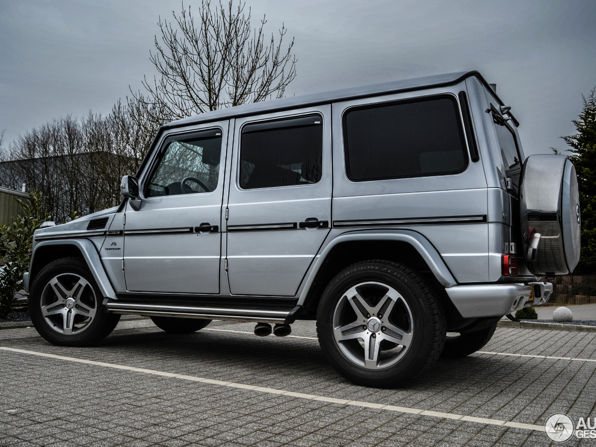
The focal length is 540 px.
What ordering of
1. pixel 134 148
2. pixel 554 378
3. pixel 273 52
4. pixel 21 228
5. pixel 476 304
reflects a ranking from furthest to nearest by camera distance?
pixel 134 148 → pixel 273 52 → pixel 21 228 → pixel 554 378 → pixel 476 304

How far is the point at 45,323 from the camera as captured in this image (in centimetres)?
615

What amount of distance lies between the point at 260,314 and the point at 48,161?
34.2 meters

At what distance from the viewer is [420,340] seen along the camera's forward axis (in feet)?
13.1

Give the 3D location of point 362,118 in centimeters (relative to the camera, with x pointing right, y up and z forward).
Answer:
(55, 90, 469)

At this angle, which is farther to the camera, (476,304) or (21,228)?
(21,228)

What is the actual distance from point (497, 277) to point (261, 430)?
1.97 meters

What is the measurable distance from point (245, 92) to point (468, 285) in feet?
34.5

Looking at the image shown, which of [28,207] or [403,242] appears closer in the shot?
[403,242]

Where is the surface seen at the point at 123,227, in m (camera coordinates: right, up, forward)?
(-1.87, -0.04, 5.79)

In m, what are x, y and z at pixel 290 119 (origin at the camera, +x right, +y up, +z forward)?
(-0.07, 0.97, 5.07)

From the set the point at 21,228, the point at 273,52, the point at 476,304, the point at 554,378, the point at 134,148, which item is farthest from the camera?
the point at 134,148

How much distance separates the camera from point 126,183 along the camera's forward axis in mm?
5532

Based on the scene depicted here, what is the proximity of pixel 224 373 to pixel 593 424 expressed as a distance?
9.36ft

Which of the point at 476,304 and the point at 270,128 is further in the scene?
the point at 270,128

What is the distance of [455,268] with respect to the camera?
4.03m

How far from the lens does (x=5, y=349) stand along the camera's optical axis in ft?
19.5

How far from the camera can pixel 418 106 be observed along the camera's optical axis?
14.5ft

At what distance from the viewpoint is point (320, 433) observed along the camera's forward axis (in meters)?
3.08

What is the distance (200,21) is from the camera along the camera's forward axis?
45.8 ft

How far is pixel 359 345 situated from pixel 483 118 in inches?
80.2

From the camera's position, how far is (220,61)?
13561mm

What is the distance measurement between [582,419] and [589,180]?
24510 millimetres
